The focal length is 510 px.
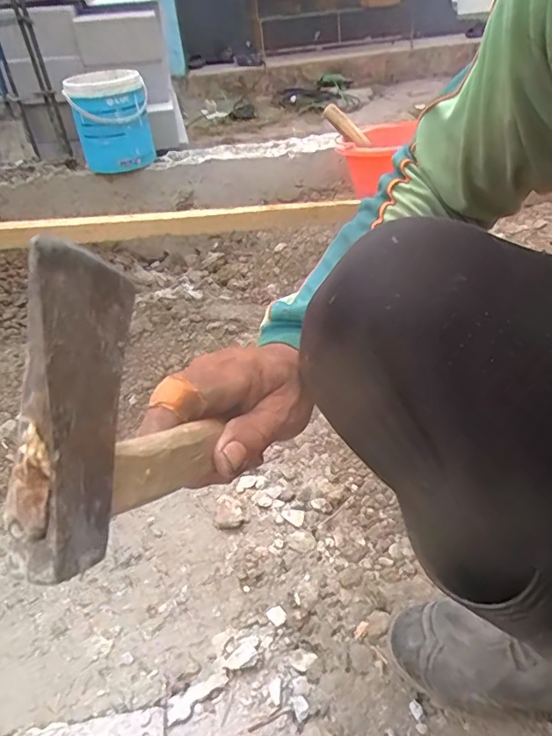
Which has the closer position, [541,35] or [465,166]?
[541,35]

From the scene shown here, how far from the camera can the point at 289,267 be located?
1132mm

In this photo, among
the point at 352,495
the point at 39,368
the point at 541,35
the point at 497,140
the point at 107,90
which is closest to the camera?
the point at 39,368

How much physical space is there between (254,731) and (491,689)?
224mm

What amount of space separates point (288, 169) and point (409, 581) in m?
1.07

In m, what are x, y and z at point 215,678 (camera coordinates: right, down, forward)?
(-0.062, 0.318, 0.526)

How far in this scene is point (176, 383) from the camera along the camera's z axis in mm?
280

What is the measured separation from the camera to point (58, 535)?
16.4 cm

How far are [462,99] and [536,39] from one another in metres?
0.08

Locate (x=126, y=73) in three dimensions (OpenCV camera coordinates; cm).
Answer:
(-36.2, -71.3, 124.1)

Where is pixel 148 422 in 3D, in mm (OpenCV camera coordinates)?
(-66, 28, 268)

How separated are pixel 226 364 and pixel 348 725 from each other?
39.9 cm

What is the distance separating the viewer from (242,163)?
1337 millimetres

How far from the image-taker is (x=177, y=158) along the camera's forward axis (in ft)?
4.43

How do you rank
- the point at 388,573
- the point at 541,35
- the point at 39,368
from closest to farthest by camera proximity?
the point at 39,368 < the point at 541,35 < the point at 388,573

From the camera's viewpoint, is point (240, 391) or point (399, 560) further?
point (399, 560)

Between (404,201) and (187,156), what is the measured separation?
107.4 cm

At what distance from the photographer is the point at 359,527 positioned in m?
0.66

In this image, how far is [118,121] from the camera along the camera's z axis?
1207 millimetres

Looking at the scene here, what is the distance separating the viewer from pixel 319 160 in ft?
4.38

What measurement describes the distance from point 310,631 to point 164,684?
16.1 cm

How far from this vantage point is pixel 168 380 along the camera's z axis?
0.28 meters
